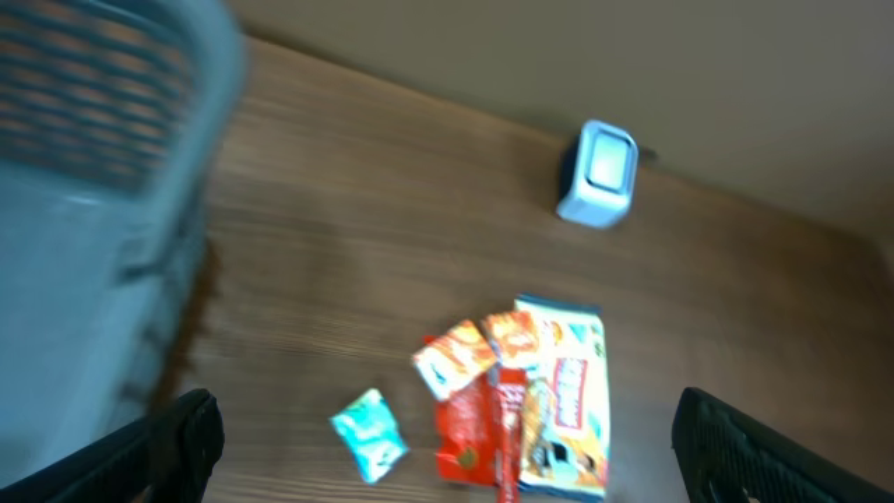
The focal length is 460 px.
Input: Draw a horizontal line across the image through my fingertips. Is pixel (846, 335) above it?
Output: Yes.
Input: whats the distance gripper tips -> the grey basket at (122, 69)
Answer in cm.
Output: 31.6 cm.
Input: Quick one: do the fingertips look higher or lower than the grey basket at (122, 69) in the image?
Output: Lower.
